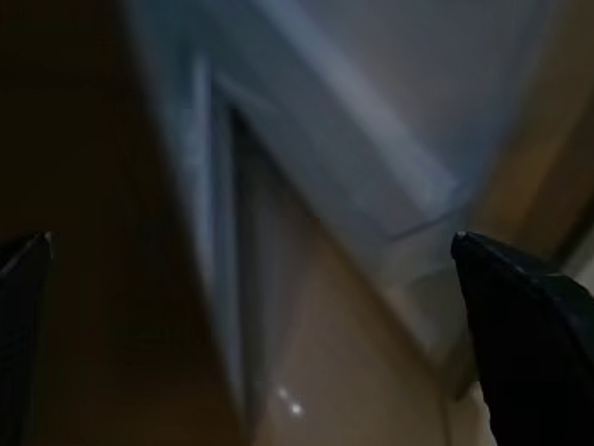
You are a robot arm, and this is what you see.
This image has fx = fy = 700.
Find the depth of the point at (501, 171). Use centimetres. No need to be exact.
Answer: Around 42 centimetres.
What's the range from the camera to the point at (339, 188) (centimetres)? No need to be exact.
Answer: Around 57 centimetres.
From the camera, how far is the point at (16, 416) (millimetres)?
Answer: Around 90 millimetres.
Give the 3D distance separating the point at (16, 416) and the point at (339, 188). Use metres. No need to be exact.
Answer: Around 0.49 metres.
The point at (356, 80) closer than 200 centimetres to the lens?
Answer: Yes.
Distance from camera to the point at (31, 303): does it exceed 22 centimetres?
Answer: No.
